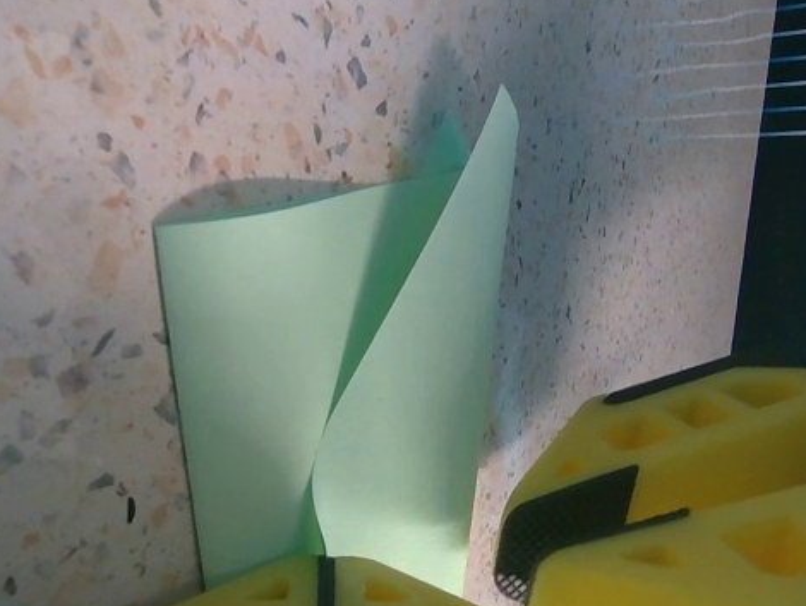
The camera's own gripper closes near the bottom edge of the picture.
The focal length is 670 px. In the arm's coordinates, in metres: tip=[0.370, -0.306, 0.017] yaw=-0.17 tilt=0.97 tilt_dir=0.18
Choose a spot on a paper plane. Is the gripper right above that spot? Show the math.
Paper plane: at (345, 399)
Where the gripper would land: (287, 575)
Error right in the image ≈ 0.011 m
Error up in the image ≈ 0.025 m
Image right, in the arm's axes = (cos(yaw), sin(yaw)) = (cos(-0.17), sin(-0.17)) = (0.986, -0.169)
Image up, in the arm's axes = (-sin(yaw), cos(yaw)) = (0.169, 0.986)
Move = error right × image right + error up × image up = 0.011 × (0.986, -0.169) + 0.025 × (0.169, 0.986) = (0.015, 0.023) m
New position = tip + move = (0.370, -0.306) + (0.015, 0.023) = (0.385, -0.283) m
Distance to move = √(0.015² + 0.023²) = 0.027 m
Lined up (within 0.02 m)? 0.027 ≥ 0.02, so no
